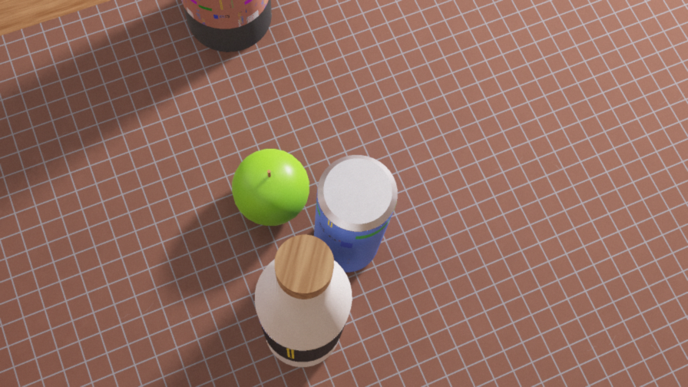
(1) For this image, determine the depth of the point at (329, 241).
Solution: about 54.0 cm
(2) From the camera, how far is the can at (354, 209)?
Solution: about 49.1 cm
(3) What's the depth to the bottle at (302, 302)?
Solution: about 40.0 cm
